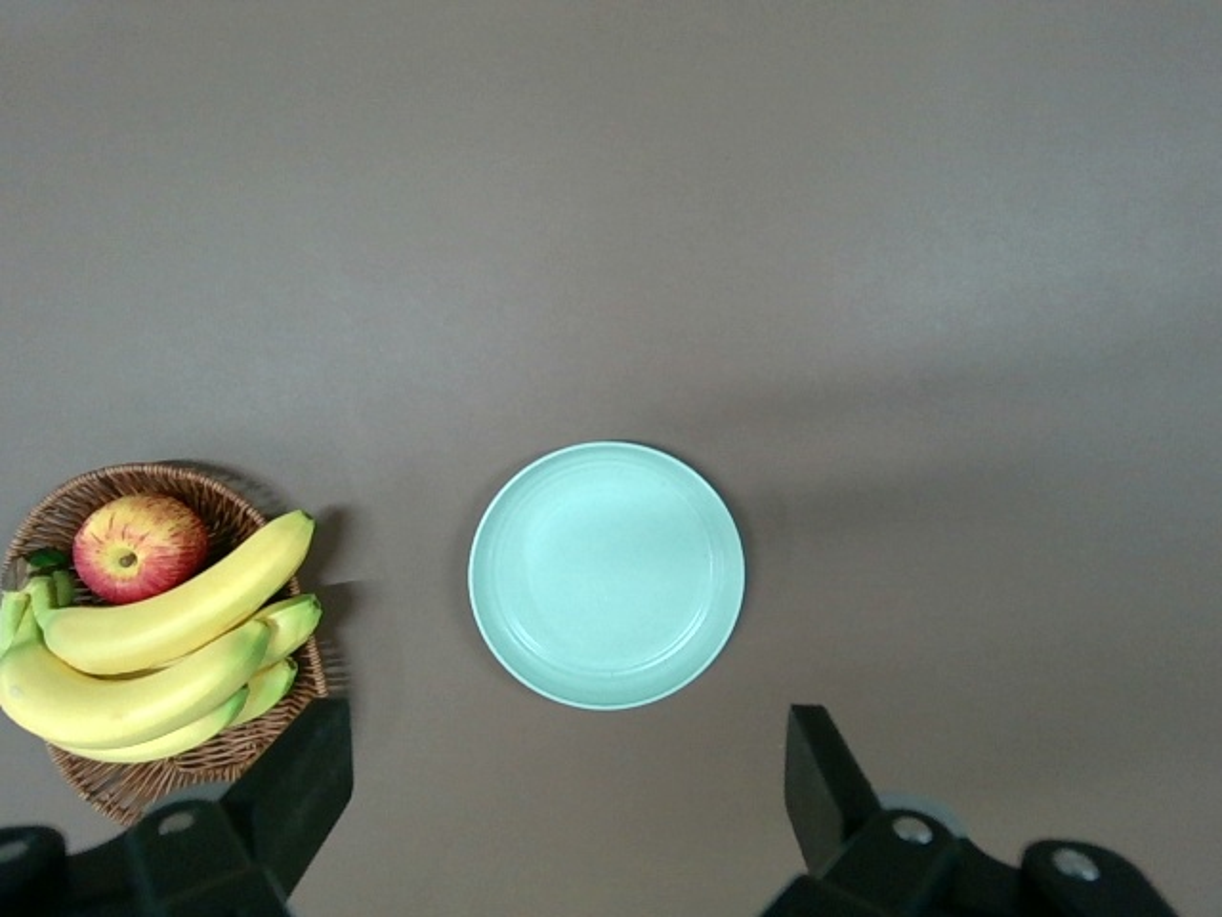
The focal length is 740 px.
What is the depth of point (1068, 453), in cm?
56.1
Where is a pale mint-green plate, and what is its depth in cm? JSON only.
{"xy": [608, 574], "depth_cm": 55.3}
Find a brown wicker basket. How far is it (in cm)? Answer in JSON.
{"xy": [115, 493], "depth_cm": 51.4}
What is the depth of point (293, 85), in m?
0.508
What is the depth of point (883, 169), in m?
0.530
